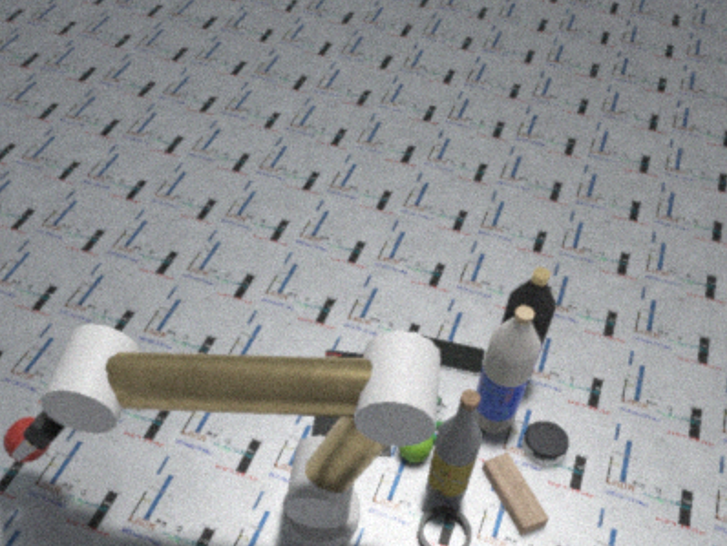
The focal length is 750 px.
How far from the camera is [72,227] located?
72.17 inches

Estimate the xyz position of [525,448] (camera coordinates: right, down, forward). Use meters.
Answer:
(0.312, 0.339, 1.436)

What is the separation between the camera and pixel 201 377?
3.322 feet

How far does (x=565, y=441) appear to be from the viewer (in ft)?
4.690

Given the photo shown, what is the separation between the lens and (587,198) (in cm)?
198.0

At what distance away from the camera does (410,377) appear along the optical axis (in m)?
0.975

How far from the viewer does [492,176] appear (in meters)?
2.027

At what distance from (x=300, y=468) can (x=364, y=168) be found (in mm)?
1011

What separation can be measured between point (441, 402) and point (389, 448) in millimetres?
156

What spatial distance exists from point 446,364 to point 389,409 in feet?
2.083

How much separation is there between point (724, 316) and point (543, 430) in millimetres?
570

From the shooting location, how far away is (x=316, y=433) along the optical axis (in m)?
1.434

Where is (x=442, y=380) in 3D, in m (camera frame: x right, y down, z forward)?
(0.166, 0.226, 1.559)

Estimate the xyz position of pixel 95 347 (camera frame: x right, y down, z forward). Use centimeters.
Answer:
(-37.6, 10.6, 104.2)

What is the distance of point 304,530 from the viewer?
127.8 centimetres

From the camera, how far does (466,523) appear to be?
4.308 feet
